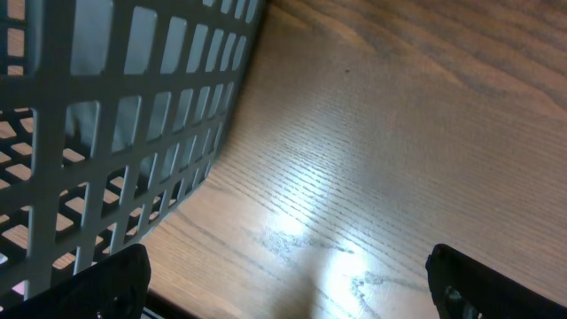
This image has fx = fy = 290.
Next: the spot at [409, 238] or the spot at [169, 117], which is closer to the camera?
The spot at [169, 117].

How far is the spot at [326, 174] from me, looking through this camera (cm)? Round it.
28cm.

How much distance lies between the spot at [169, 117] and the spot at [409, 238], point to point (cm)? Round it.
24cm.

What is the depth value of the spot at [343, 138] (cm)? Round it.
27cm.

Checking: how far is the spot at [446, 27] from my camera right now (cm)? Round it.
22cm.

